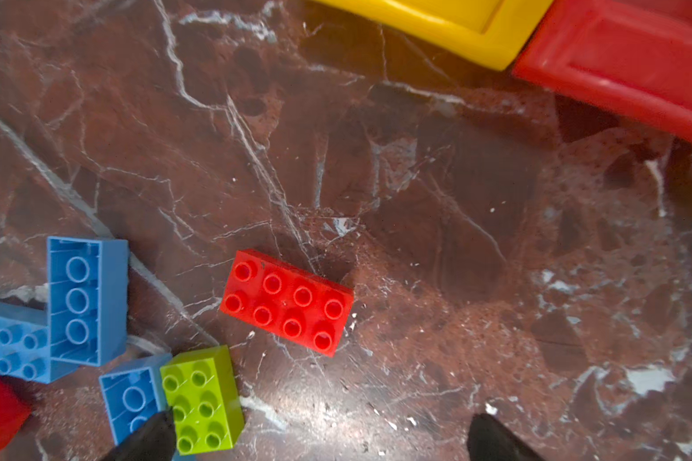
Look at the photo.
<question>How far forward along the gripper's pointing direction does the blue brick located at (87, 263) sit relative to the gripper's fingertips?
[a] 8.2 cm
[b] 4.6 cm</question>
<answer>a</answer>
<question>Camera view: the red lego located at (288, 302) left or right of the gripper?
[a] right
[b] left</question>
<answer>b</answer>
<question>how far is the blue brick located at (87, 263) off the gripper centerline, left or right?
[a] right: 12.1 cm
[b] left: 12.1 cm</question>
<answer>b</answer>
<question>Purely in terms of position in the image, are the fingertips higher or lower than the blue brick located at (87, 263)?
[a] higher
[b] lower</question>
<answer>b</answer>
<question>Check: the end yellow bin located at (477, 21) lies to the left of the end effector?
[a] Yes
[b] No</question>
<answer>b</answer>
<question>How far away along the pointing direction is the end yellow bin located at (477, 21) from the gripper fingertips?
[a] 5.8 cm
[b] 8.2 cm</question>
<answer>b</answer>
